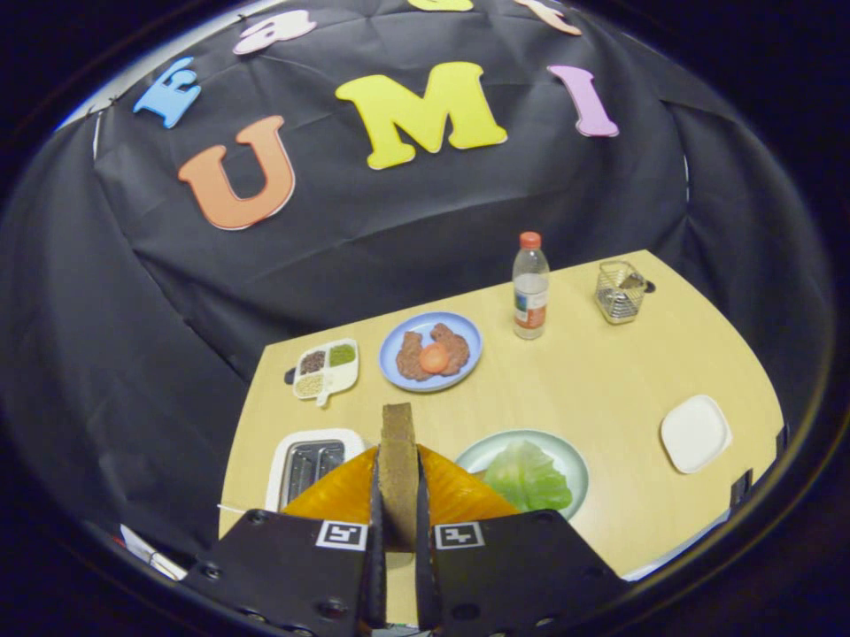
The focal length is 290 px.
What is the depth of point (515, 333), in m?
0.559
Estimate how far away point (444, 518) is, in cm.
7.4
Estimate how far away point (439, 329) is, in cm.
60.3
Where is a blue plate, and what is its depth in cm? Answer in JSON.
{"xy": [421, 321], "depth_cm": 63.3}
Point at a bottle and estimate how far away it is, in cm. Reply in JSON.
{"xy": [532, 268], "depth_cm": 42.1}
